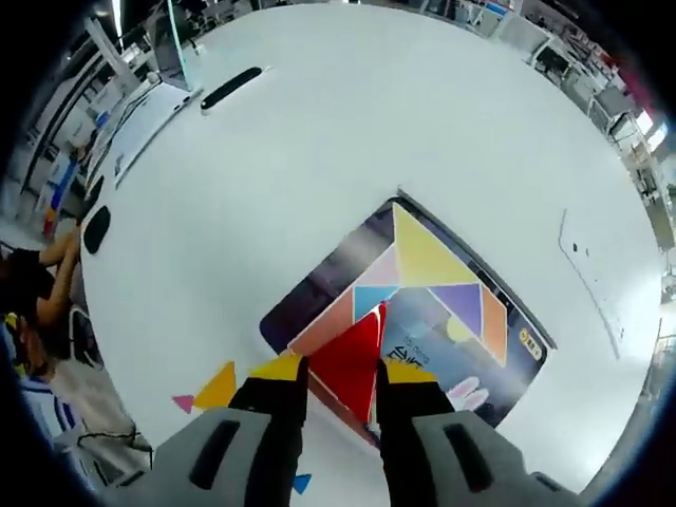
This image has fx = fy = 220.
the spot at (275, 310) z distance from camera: 14.5 centimetres.
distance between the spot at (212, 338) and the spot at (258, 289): 6.3 centimetres.
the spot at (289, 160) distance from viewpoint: 19.6 centimetres.
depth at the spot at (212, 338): 15.9 centimetres.
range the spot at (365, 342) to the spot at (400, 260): 5.8 centimetres.
